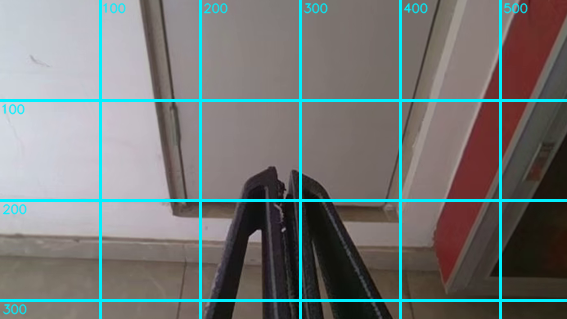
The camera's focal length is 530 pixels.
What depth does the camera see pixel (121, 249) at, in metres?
Approx. 1.40 m
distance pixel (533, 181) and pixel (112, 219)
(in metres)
Approx. 0.96 m
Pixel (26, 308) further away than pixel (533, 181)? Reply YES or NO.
YES
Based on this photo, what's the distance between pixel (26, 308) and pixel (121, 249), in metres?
Approx. 0.29 m
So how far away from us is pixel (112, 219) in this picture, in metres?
Approx. 1.34 m
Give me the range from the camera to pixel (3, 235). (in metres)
Approx. 1.37 m
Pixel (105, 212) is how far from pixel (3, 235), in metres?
Approx. 0.32 m
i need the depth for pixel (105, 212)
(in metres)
Approx. 1.32 m
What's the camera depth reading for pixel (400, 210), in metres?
Approx. 1.32 m
